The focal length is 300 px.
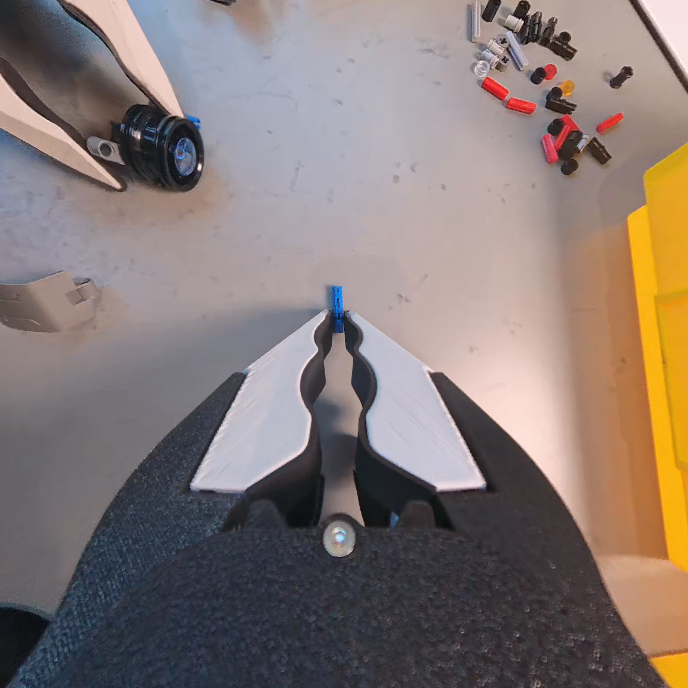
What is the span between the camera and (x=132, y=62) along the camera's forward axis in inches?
4.79

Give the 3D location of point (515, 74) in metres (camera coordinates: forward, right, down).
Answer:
(0.179, 0.102, -0.161)

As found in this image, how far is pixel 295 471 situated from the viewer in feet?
0.222

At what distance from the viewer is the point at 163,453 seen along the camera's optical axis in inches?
2.74

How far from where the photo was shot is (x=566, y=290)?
168 millimetres

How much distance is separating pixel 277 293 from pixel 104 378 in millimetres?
91

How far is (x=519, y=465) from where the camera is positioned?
0.068m

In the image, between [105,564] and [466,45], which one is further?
[466,45]

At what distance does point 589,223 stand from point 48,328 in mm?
283

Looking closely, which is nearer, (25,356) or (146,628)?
(146,628)

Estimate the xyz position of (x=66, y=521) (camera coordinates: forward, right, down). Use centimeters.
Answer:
(13.5, -12.5, 8.0)

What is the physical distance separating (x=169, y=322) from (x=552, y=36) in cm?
27.7

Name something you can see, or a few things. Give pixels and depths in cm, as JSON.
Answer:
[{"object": "small blue pin", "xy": [336, 301], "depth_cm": 15.2}]

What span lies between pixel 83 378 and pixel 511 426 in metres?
0.213

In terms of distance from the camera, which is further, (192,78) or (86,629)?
(192,78)

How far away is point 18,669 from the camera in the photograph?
0.380ft

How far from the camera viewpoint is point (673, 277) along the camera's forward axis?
0.440 ft

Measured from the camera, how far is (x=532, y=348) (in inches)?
6.41
